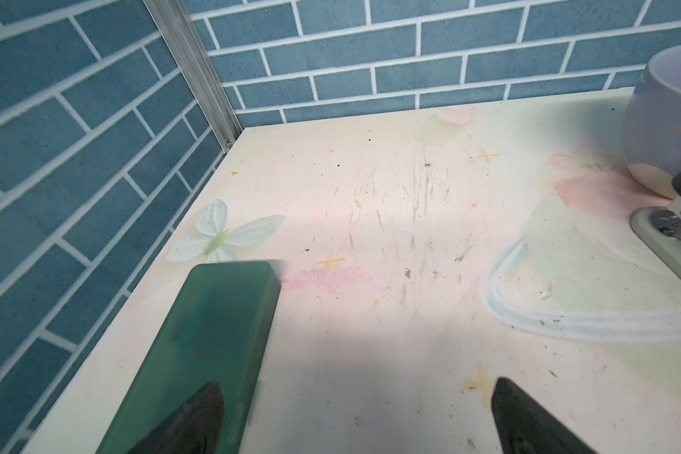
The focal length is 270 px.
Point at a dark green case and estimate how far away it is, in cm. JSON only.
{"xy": [212, 336], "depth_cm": 18.6}
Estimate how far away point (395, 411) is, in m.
0.16
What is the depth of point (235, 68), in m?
0.41
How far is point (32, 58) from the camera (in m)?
0.24
